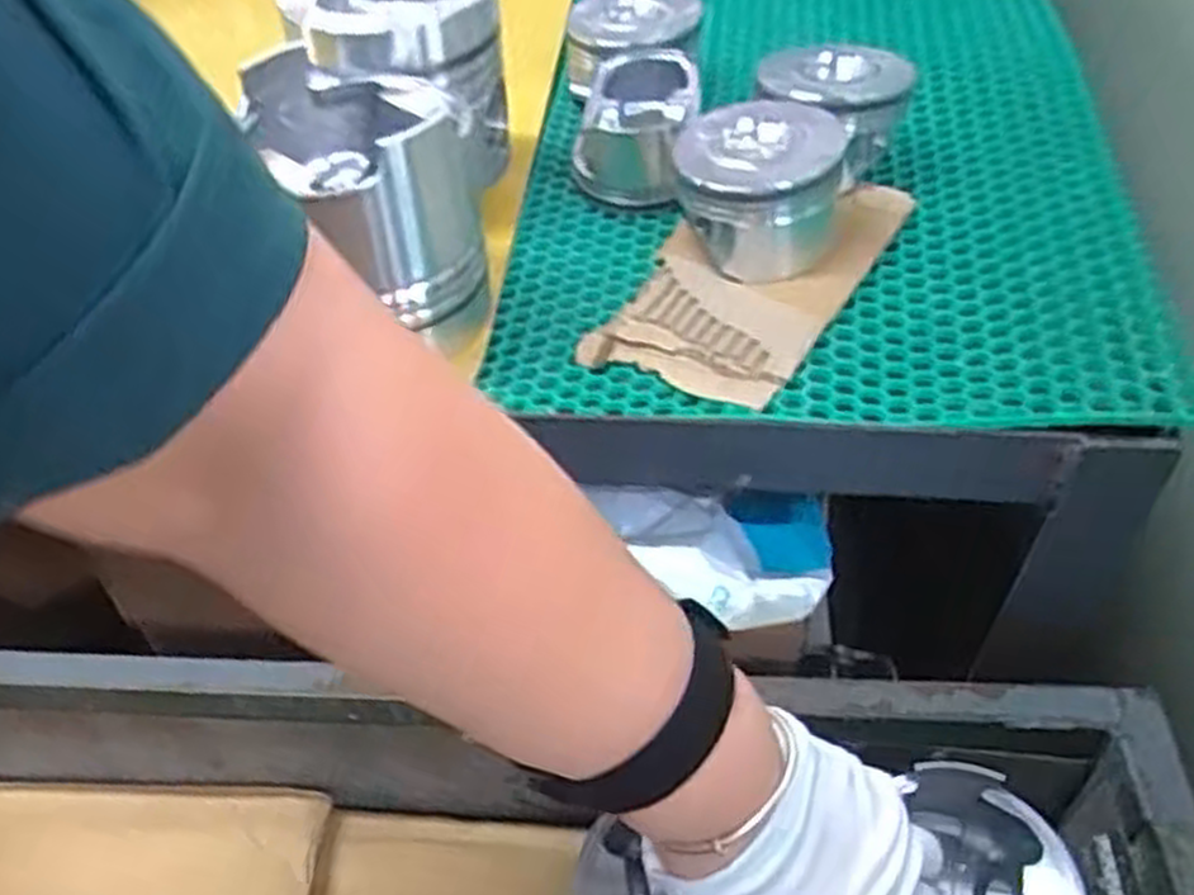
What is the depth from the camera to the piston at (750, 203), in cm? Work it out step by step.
Edge pixels: (760, 99), (760, 285)
Real size parallel to the image plane: about 8.3 cm
Size in pixels = 285 - 99 = 186 px
Focal length: about 1010 px
Distance from the camera = focal length * real size / size in pixels = 1010 * 8.3 / 186 = 45.1 cm
